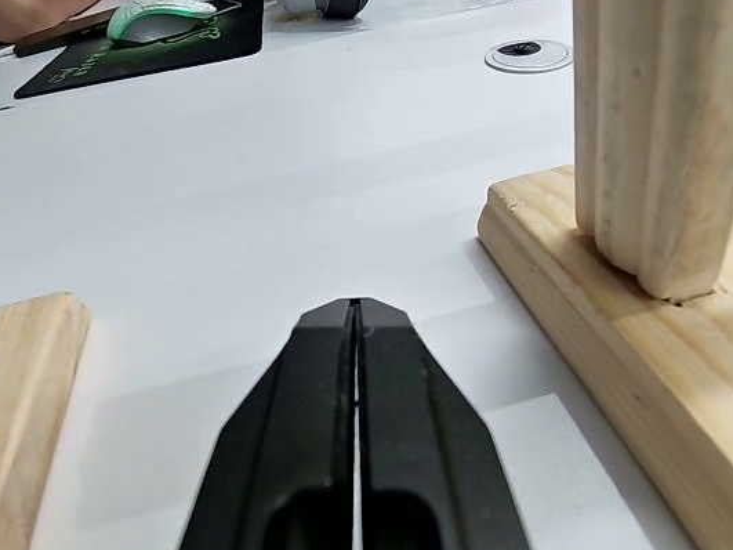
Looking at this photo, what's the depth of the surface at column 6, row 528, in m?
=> Roughly 0.09 m.
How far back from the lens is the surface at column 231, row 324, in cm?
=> 16 cm from the camera.
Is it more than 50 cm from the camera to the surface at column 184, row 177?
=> no
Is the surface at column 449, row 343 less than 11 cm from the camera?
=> no
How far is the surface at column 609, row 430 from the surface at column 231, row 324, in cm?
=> I get 13 cm.
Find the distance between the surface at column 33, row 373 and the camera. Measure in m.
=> 0.12 m or so.
